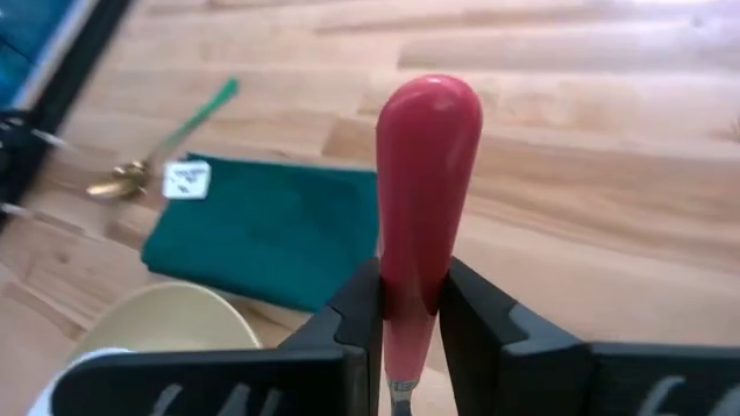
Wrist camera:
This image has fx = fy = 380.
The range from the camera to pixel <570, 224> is 0.241m.
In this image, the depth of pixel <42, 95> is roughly 0.591m.
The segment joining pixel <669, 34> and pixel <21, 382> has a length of 0.658m.
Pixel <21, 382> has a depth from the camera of 0.397m.
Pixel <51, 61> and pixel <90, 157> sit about 0.298m from each other.
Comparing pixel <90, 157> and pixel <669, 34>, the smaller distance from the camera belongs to pixel <669, 34>.
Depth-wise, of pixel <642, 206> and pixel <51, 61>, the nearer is pixel <642, 206>.
